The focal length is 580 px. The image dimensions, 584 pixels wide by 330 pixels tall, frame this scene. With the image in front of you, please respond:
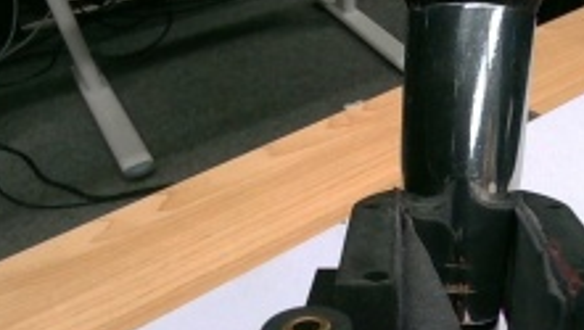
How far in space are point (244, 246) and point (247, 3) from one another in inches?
65.91

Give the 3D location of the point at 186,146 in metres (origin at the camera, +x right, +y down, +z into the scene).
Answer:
(-0.241, -0.040, 1.433)

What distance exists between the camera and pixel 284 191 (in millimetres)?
354

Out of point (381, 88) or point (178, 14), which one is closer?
point (381, 88)

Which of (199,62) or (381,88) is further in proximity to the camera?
(199,62)

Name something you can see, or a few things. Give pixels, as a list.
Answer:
- chrome ferrule [469,96]

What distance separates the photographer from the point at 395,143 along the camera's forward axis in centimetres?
37.5

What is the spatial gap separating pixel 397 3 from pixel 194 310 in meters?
1.705

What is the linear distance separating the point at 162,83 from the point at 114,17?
40.7 centimetres

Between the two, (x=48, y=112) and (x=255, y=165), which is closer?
(x=255, y=165)

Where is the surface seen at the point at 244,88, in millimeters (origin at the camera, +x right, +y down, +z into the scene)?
(-116, -198, 1574)

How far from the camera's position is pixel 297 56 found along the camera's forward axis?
1.661m

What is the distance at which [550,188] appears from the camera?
0.980ft

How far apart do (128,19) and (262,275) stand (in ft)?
5.719

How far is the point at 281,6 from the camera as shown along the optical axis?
6.138ft

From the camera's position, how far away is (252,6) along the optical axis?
1.885 meters

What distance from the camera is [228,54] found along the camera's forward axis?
170.6 cm

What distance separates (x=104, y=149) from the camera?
1467mm
